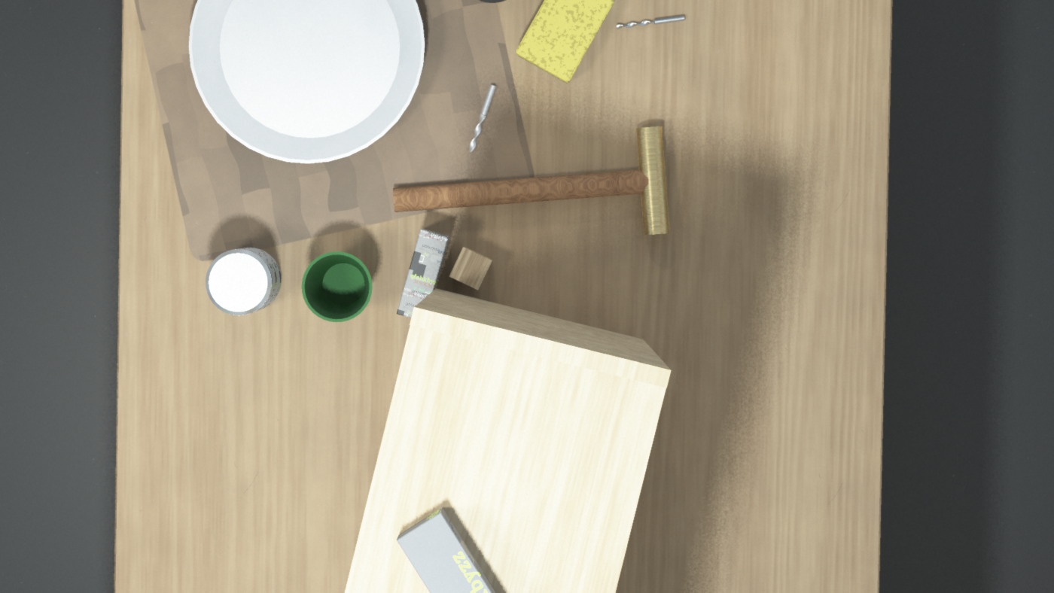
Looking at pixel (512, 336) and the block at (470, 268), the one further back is the block at (470, 268).
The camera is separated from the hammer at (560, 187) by 2.9 meters.
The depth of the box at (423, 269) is 2.9 meters.
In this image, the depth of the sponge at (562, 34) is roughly 2.9 meters.
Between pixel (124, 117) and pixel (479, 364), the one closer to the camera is pixel (479, 364).
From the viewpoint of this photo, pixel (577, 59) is 2.9 meters away.
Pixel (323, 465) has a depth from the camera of 2.9 meters.
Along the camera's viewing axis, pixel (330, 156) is 2.9 meters out.
